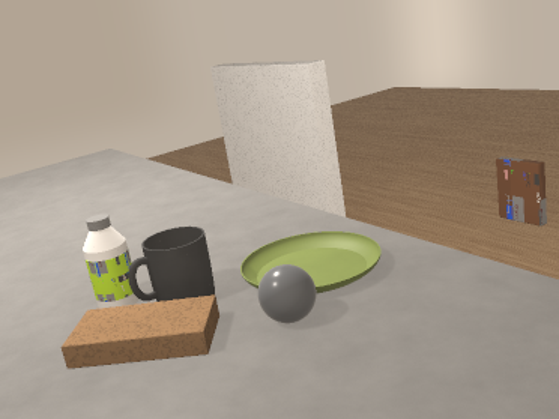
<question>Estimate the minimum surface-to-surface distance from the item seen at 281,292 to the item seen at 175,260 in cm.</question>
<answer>9.9</answer>
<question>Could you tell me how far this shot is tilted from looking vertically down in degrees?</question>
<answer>72</answer>
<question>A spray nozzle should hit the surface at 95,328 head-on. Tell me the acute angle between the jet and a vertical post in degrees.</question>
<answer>0</answer>
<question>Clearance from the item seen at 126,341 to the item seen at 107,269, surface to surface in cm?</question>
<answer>4.7</answer>
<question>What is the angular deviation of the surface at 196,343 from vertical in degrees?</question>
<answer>0</answer>
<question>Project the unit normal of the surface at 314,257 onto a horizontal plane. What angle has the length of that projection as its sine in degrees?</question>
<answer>0</answer>
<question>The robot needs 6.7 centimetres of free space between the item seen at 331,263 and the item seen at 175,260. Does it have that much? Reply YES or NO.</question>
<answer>NO.</answer>
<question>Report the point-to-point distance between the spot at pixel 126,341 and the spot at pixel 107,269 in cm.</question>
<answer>15.3</answer>
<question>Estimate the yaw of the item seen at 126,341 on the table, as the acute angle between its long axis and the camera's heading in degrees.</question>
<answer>84</answer>
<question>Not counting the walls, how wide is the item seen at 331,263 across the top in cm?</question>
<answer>18.4</answer>
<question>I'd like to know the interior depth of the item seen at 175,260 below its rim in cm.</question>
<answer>7.9</answer>
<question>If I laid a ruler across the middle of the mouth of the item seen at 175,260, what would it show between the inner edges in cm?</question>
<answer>7.8</answer>
